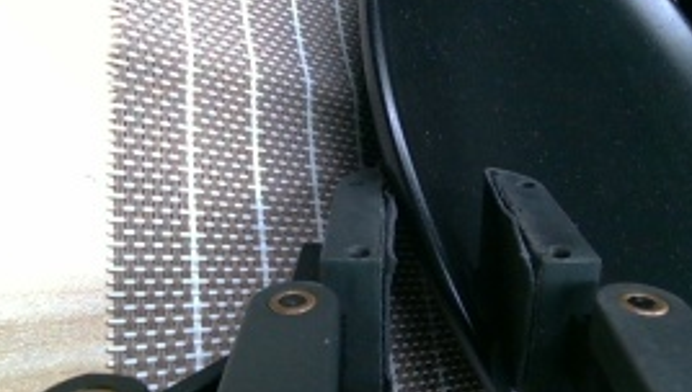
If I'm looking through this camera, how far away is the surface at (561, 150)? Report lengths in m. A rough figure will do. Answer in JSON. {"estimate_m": 0.18}
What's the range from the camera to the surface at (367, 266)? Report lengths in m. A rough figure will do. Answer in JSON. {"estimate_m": 0.08}
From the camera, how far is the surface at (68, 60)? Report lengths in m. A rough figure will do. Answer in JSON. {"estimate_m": 0.10}
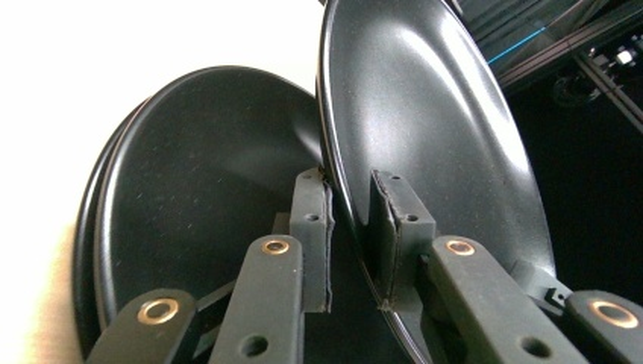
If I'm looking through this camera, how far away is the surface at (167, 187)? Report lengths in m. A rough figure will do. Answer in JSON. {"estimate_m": 0.13}
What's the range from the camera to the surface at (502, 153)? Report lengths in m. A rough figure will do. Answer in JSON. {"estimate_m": 0.22}
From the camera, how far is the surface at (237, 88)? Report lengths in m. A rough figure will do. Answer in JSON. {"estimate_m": 0.16}
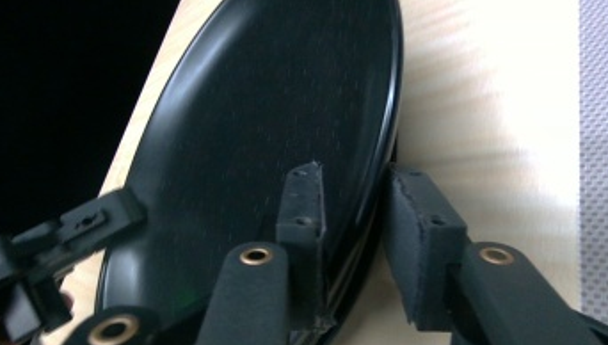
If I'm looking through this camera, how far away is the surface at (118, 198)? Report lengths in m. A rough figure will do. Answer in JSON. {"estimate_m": 0.22}
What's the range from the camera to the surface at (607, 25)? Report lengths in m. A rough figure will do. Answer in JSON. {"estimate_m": 0.12}
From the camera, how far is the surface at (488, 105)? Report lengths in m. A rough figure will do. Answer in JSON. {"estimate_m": 0.15}
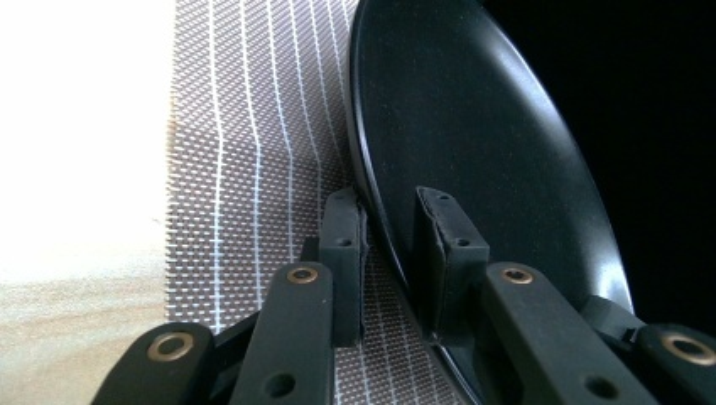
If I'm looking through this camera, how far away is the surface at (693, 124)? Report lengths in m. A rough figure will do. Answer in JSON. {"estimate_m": 0.19}
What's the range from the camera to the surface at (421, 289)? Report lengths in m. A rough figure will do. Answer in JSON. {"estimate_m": 0.09}
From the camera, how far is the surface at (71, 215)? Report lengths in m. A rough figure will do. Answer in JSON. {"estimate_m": 0.08}
